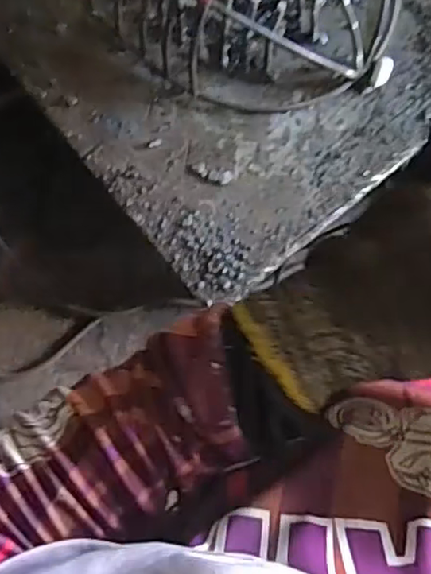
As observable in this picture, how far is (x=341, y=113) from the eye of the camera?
0.454 metres

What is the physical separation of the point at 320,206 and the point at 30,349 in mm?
1054

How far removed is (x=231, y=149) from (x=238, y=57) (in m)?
0.074

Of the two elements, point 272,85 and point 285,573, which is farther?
point 272,85

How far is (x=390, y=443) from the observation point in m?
0.319

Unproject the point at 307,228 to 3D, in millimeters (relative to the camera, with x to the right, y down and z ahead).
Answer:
(67, -44, 443)

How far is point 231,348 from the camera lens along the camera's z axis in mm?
282

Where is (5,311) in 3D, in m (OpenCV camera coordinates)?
(-0.464, 0.047, 1.370)

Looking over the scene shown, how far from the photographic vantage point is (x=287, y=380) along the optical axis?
0.903 feet

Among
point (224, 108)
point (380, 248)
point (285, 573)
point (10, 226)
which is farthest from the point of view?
point (10, 226)

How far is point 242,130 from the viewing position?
454mm

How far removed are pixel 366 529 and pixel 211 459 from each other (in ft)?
0.242

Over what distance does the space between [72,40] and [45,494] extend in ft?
1.117

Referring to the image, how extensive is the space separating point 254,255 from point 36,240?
102.7 centimetres

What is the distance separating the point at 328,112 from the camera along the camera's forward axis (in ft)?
1.487

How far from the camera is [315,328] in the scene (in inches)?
10.78

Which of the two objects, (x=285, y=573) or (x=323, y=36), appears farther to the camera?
(x=323, y=36)

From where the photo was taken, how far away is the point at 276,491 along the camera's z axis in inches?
11.58

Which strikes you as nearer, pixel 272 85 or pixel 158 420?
pixel 158 420

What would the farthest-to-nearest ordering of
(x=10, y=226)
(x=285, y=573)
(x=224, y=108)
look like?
(x=10, y=226) > (x=224, y=108) > (x=285, y=573)

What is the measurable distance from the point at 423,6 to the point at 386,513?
1.253ft

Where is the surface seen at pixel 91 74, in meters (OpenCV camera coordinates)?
(-0.097, -0.168, 0.462)

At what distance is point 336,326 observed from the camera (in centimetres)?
27.3
